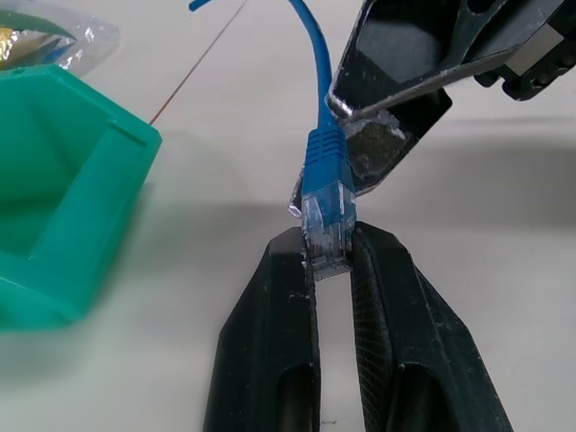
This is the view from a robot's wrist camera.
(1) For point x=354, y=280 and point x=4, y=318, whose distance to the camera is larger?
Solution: That would be point x=4, y=318.
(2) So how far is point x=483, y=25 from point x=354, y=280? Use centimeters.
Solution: Roughly 5.5 cm in a straight line.
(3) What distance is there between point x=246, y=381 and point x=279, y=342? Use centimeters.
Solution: 0.7 cm or so.
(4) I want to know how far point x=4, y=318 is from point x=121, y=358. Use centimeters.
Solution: I get 5.2 cm.
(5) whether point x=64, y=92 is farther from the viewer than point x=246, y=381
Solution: yes
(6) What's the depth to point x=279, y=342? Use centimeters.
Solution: Looks like 6.3 cm.
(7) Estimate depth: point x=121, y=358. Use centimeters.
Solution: Around 17.3 cm.
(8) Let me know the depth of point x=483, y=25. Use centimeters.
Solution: 7.7 cm, roughly.
